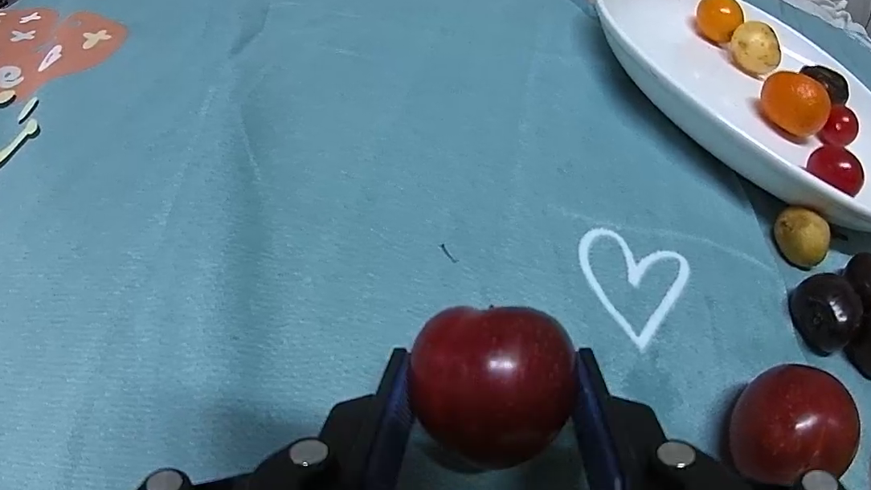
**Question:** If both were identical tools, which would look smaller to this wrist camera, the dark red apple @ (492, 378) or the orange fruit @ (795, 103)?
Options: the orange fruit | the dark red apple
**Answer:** the orange fruit

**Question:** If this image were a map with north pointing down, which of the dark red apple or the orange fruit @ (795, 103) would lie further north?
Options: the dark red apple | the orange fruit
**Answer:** the dark red apple

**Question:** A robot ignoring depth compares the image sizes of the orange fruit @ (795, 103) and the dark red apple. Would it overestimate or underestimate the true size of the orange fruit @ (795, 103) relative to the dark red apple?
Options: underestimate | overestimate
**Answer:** underestimate

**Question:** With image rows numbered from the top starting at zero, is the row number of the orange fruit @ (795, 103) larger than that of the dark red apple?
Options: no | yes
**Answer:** no

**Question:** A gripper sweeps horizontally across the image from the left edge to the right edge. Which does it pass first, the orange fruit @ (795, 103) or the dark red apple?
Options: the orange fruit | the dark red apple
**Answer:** the dark red apple

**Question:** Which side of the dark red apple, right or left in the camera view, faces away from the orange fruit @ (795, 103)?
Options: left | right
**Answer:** left

